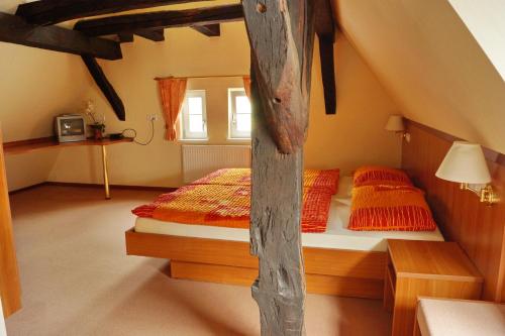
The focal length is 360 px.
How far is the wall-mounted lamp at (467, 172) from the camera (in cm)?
155.1
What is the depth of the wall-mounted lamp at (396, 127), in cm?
377.7
